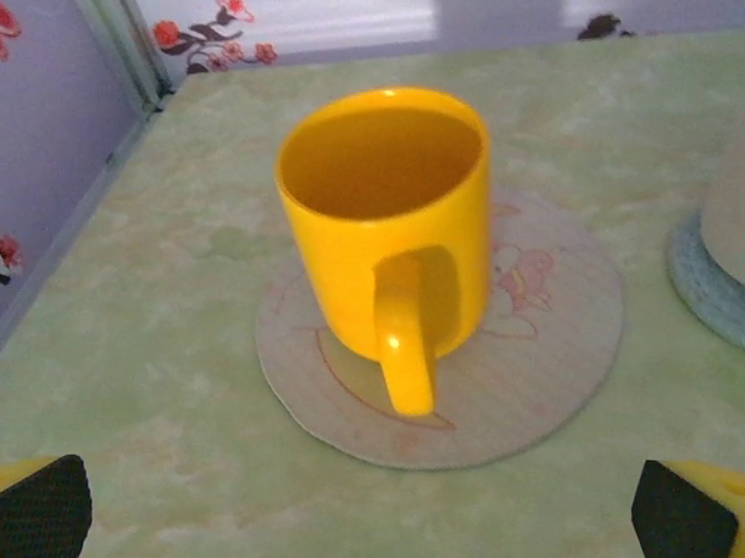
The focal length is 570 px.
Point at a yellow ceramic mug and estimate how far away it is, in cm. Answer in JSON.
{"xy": [381, 233], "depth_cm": 18.7}
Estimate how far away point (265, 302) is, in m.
0.304
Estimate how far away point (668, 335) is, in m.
0.249
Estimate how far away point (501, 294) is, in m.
0.278
